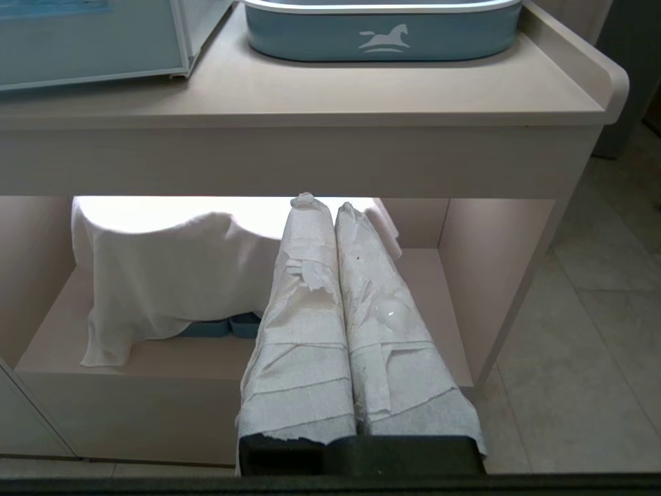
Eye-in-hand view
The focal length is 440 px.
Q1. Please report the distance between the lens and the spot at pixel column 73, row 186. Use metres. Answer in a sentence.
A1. Looking through the camera, the spot at pixel column 73, row 186 is about 0.495 m away.

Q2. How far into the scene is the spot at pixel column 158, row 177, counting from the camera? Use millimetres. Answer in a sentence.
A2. The spot at pixel column 158, row 177 lies at roughly 488 mm from the camera.

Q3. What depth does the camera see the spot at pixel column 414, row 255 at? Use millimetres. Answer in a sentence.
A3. Measured from the camera, the spot at pixel column 414, row 255 is 1021 mm away.

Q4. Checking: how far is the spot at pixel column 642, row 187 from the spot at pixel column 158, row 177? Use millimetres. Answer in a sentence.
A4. The real-world distance between the spot at pixel column 642, row 187 and the spot at pixel column 158, row 177 is approximately 1944 mm.

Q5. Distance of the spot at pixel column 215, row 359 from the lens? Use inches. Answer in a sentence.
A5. The estimated depth of the spot at pixel column 215, row 359 from the camera is 31.3 in.

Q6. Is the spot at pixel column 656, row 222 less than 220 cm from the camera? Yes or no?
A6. yes

